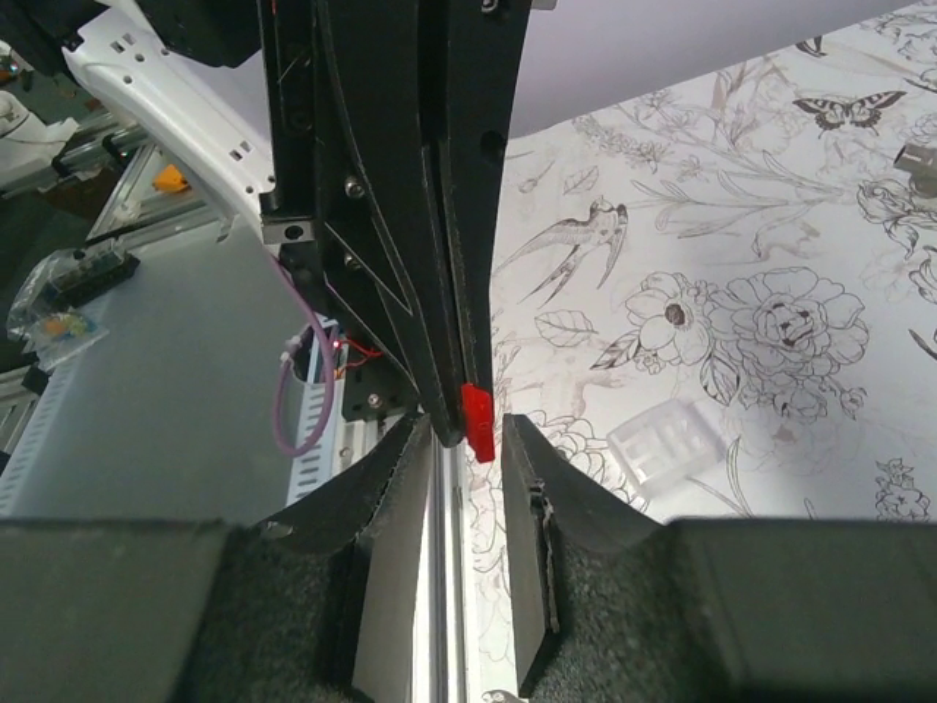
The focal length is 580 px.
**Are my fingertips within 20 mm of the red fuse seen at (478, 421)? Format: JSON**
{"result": true}

